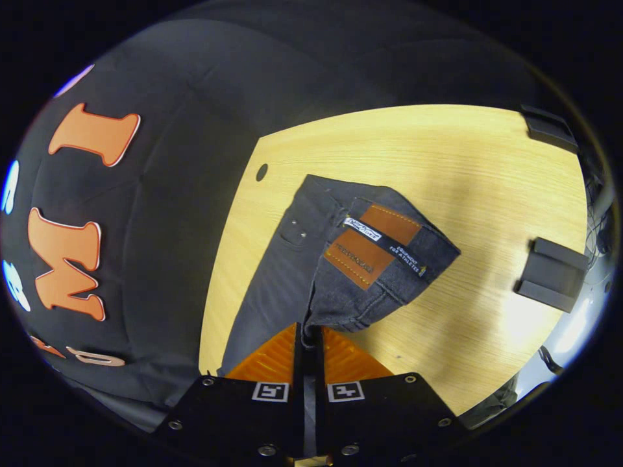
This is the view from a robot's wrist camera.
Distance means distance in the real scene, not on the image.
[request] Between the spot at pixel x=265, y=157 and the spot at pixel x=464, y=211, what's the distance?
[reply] about 54.5 cm
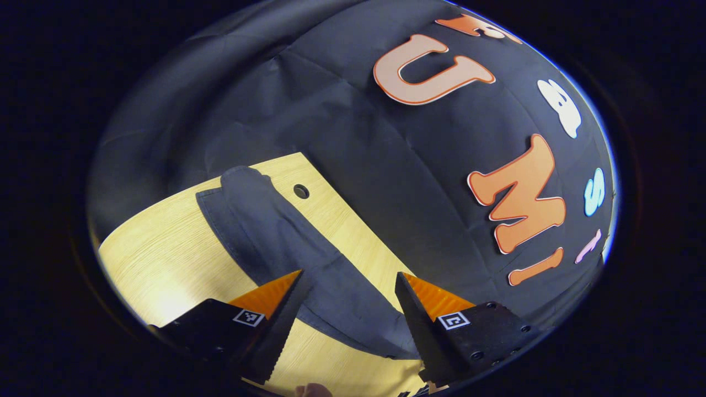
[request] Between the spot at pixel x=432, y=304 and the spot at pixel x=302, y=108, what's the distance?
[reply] about 71.5 cm
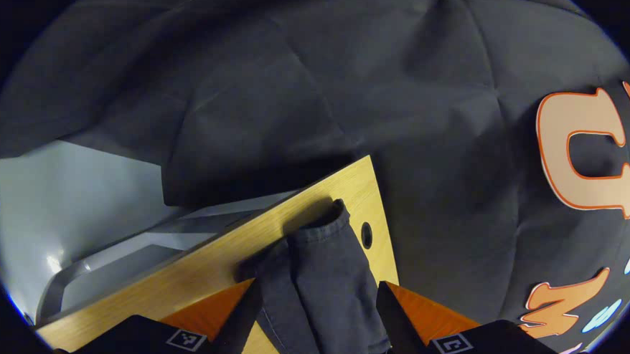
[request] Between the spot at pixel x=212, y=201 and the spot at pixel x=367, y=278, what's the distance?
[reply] about 72.8 cm
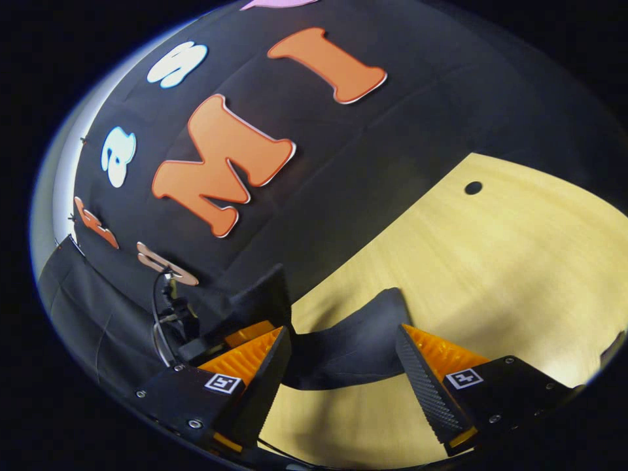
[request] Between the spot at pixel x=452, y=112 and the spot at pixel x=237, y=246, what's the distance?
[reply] about 79.6 cm
